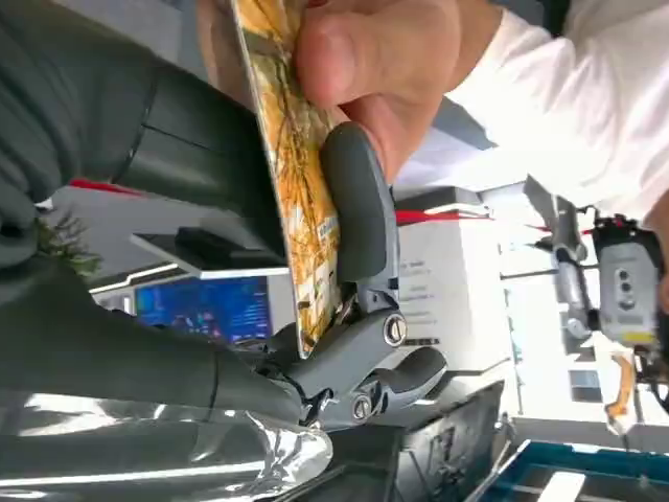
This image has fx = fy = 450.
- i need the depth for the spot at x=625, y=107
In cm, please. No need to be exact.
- Depth: 52 centimeters.
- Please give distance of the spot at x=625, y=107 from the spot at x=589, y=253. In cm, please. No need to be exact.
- Roughly 139 centimeters in a straight line.
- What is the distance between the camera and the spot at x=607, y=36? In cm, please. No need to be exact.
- Maybe 54 centimeters.
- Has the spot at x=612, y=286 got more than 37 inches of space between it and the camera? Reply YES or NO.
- YES
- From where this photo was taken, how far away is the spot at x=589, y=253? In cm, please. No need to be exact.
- Roughly 174 centimeters from the viewpoint.
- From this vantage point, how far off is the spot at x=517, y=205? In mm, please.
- Roughly 5831 millimeters from the viewpoint.
